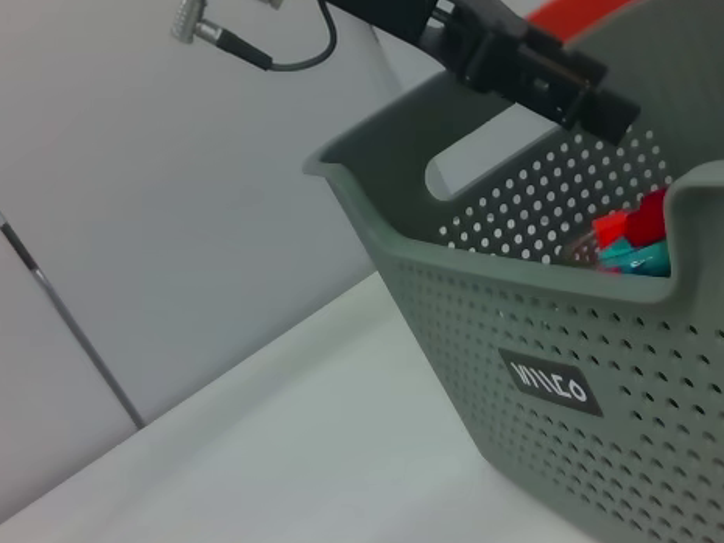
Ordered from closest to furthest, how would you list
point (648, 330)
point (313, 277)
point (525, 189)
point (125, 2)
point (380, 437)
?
point (648, 330) < point (525, 189) < point (380, 437) < point (125, 2) < point (313, 277)

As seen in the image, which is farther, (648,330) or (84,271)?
(84,271)

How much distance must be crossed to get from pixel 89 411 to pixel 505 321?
59.5cm

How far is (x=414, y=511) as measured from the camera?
520 mm

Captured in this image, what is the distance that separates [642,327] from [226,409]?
55.6cm

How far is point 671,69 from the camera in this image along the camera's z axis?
545 mm

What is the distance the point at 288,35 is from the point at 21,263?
313mm

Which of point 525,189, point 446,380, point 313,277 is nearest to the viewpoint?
point 446,380

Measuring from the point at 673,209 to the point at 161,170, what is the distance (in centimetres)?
66.7

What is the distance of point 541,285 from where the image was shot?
0.990 feet

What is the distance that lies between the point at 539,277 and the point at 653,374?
0.151 ft

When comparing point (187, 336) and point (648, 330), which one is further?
point (187, 336)

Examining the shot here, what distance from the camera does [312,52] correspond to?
87.9 cm

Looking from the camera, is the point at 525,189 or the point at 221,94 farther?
the point at 221,94

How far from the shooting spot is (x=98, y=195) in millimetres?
828

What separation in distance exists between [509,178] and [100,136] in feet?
1.39

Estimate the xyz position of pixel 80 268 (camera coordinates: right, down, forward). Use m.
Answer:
(-0.249, -0.003, 0.834)

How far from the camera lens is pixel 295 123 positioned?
0.88 m

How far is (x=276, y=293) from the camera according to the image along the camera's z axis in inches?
35.71

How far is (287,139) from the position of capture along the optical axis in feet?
2.90

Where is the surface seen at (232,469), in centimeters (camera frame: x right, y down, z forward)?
(-9.4, 14.4, 68.2)

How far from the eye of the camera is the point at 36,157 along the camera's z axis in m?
0.80

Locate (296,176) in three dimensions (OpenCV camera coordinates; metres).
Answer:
(-0.062, -0.090, 0.894)
